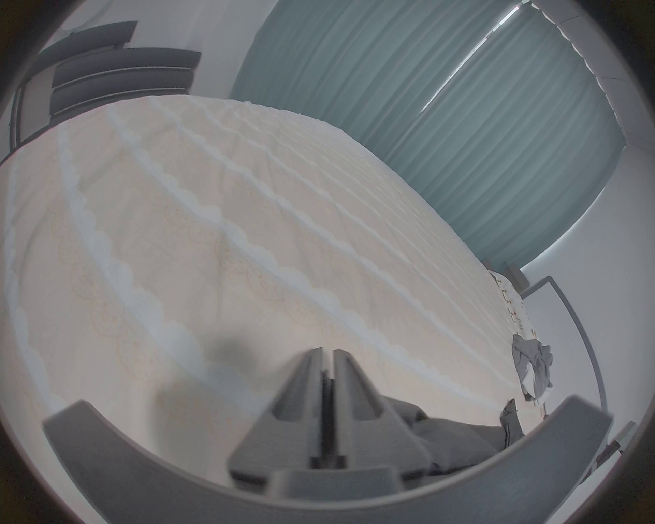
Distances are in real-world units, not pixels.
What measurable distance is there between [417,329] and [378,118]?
58.96 inches

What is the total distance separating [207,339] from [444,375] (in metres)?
0.22

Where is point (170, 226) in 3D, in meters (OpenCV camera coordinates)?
(-0.106, -0.025, 0.095)

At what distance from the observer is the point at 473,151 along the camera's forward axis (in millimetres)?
938

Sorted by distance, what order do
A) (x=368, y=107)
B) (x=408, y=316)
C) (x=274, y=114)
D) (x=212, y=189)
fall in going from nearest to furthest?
1. (x=212, y=189)
2. (x=408, y=316)
3. (x=274, y=114)
4. (x=368, y=107)

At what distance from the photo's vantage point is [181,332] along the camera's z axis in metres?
0.07

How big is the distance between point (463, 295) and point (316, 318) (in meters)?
0.39

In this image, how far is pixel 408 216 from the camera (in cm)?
43.3

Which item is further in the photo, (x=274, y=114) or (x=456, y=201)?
(x=456, y=201)

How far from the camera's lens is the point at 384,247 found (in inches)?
9.49

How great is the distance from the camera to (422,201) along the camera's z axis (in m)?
0.85

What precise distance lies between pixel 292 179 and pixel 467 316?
397 millimetres

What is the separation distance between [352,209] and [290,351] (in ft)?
0.71

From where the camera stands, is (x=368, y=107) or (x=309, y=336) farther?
(x=368, y=107)

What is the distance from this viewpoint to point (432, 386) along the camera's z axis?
0.14m

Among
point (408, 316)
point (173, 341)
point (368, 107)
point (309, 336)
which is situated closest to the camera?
point (173, 341)

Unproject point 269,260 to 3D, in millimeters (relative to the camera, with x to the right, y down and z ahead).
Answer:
(-42, -1, 125)

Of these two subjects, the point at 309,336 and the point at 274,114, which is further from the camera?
the point at 274,114

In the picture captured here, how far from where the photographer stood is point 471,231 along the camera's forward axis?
127.3cm

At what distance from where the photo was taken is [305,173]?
0.25 meters

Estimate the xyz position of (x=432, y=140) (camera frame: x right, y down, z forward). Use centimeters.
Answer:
(78.6, -90.1, 102.6)

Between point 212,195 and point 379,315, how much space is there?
18.1 cm

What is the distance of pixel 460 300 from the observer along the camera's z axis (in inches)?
12.08
